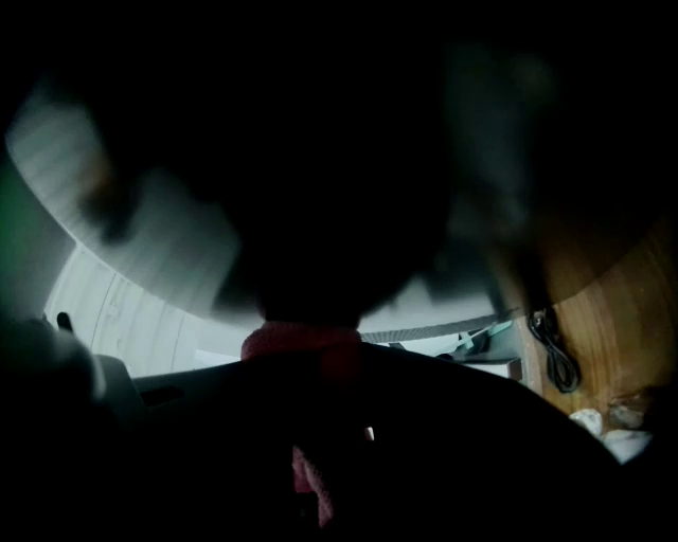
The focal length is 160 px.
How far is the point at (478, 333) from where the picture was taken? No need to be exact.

81 centimeters

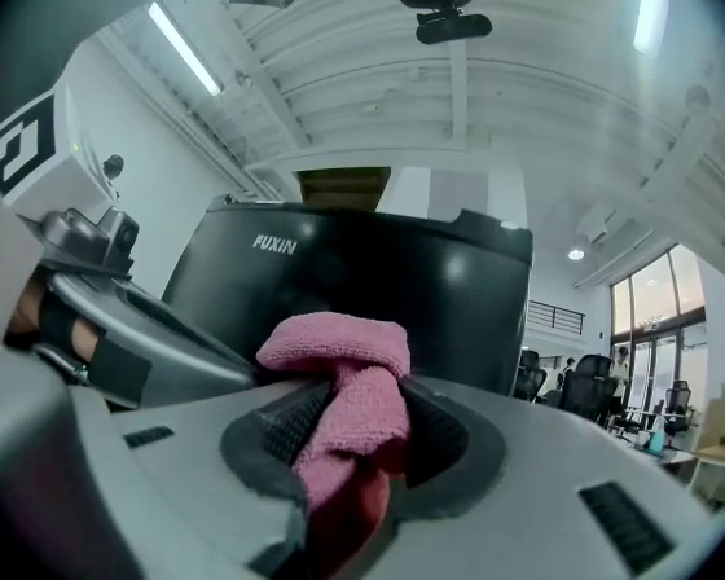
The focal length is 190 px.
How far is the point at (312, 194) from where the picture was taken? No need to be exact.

265 centimeters

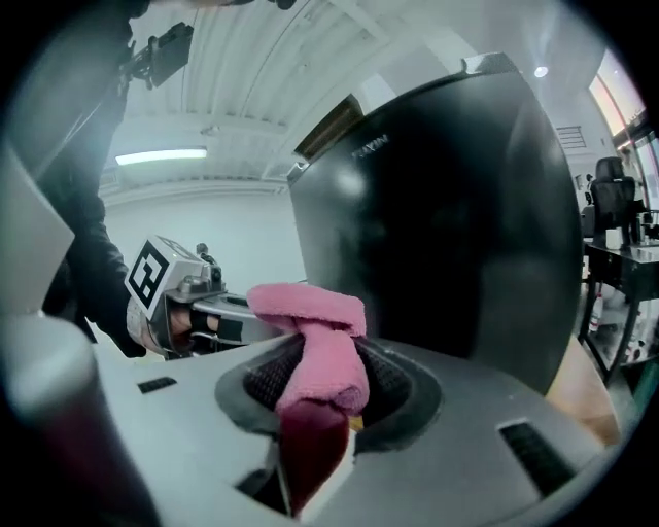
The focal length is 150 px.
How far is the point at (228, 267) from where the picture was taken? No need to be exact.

281 centimeters

